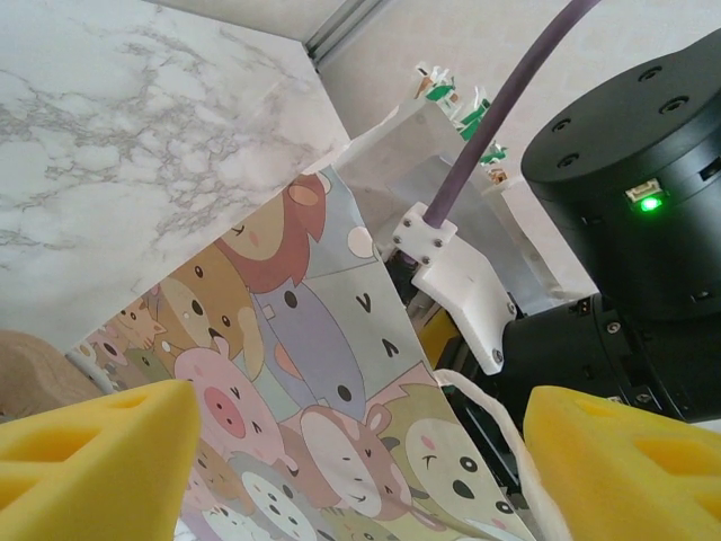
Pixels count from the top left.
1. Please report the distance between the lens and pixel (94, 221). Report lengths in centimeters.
About 34.6 cm from the camera.
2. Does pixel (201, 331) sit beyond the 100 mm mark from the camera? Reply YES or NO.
YES
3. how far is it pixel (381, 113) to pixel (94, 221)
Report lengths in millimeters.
~509 mm
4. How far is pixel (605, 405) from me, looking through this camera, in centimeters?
That's 8.0 cm.
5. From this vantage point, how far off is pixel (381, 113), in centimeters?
Roughly 73.3 cm from the viewpoint.
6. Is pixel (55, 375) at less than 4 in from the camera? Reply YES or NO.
NO
